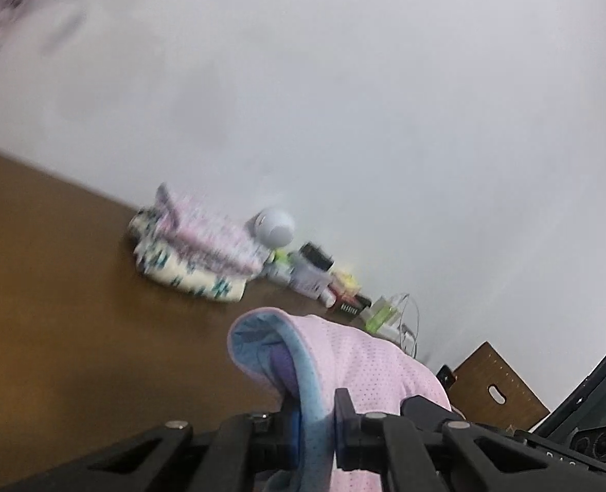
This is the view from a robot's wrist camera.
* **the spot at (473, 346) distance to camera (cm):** 150.3
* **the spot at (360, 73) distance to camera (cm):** 71.8
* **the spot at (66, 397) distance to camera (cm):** 23.8
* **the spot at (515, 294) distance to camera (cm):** 144.4
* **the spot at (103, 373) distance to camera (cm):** 28.9
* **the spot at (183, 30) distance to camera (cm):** 52.9
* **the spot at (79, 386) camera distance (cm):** 25.7
